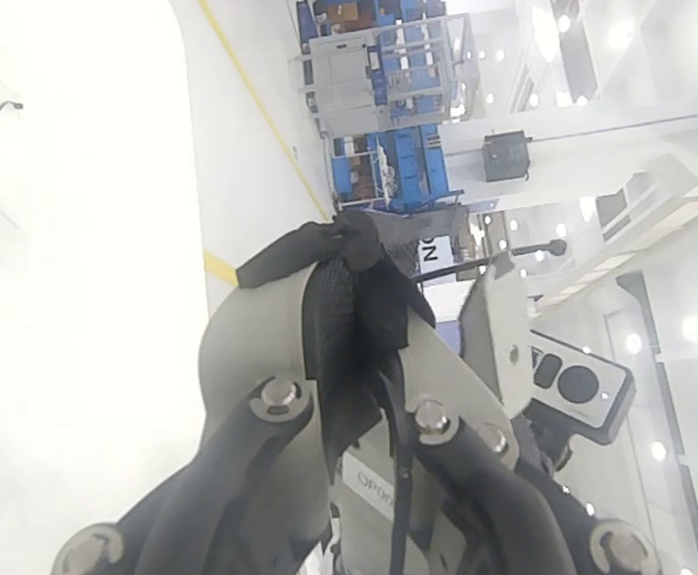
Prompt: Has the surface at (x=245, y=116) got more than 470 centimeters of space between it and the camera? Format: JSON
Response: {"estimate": false}

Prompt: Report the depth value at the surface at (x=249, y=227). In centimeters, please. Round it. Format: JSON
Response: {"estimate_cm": 309}

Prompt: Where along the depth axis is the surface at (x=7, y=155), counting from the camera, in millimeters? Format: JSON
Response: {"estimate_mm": 351}

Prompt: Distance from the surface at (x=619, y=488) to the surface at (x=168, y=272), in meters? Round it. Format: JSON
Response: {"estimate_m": 7.27}

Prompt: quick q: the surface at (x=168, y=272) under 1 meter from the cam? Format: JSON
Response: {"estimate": true}

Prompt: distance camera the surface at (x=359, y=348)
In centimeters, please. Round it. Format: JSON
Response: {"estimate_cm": 12}

